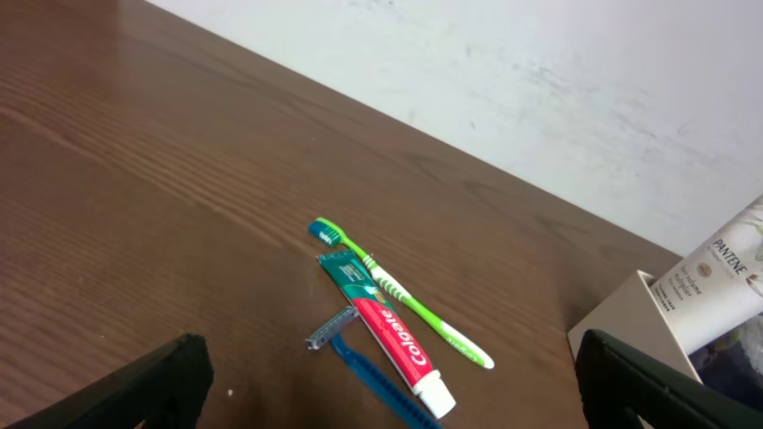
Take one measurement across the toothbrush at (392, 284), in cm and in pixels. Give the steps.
Physical size ≈ 18.4 cm
Opposite edges: (314, 222), (494, 365)
Apparent size = √((494 − 314)² + (365 − 222)²) = 230 px
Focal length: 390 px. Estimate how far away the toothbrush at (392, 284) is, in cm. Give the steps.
Distance from the camera = focal length × physical size / apparent size = 390 × 18.4 / 230 = 31.2 cm
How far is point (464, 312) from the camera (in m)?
0.333
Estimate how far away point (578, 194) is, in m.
0.596
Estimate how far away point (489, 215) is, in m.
0.479
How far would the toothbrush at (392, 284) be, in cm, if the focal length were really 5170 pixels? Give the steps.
Distance from the camera = focal length × physical size / apparent size = 5170 × 18.4 / 230 = 413.6 cm
